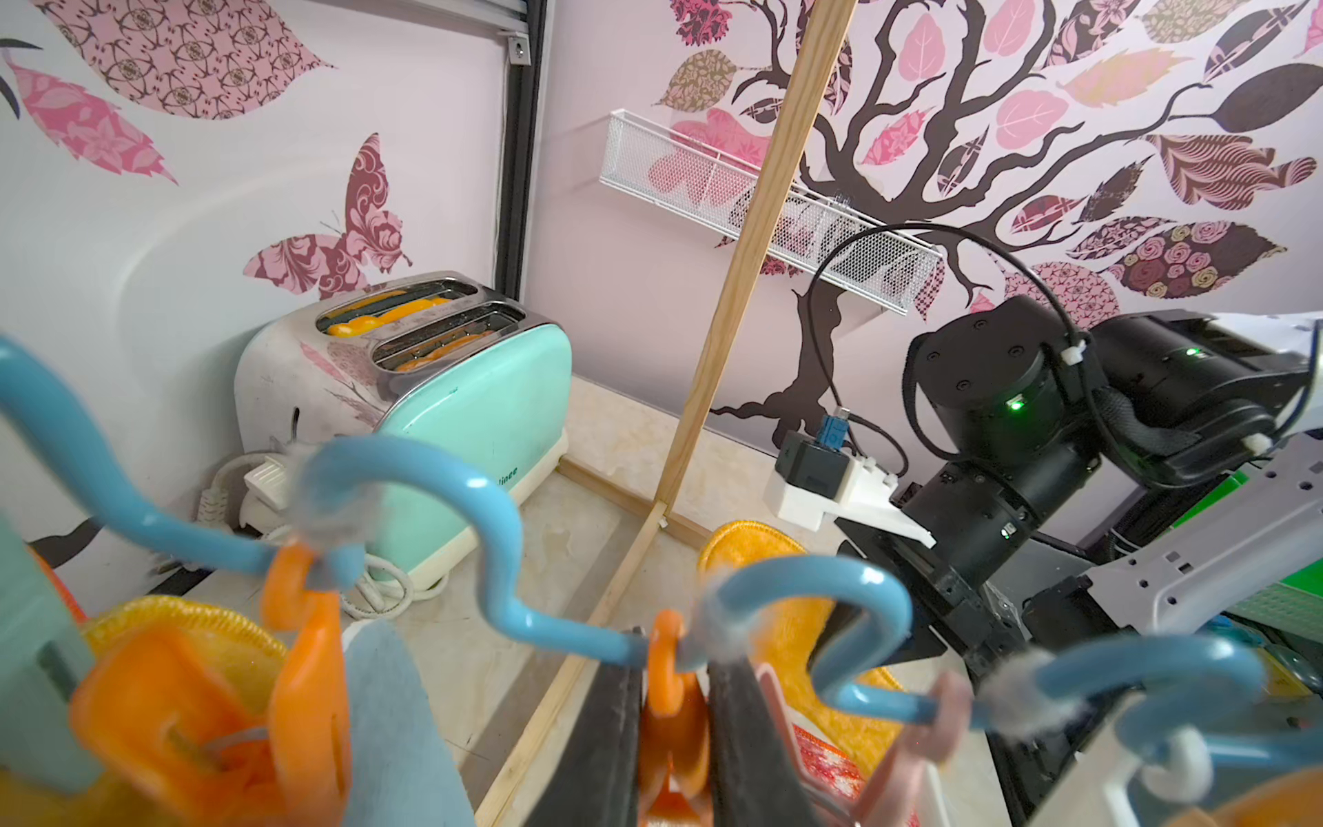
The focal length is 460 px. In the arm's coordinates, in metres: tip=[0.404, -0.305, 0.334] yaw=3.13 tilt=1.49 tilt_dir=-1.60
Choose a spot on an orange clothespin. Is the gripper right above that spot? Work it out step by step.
Orange clothespin: pixel (668, 716)
Spot straight below the gripper: (667, 657)
Error right in the image ≈ -0.003 m
Error up in the image ≈ -0.016 m
Image right, in the arm's axes = (cos(yaw), sin(yaw)) = (cos(3.13), sin(3.13)) = (-1.000, 0.012)
Image up, in the arm's axes = (-sin(yaw), cos(yaw)) = (-0.012, -1.000)
Move = error right × image right + error up × image up = -0.003 × (-1.000, 0.012) + (-0.016) × (-0.012, -1.000) = (0.003, 0.016) m
Goal = tip + move = (0.404, -0.305) + (0.003, 0.016) = (0.407, -0.289) m
Distance to move = √(0.003² + 0.016²) = 0.016 m
Lined up (within 0.02 m)? 0.016 < 0.02, so yes
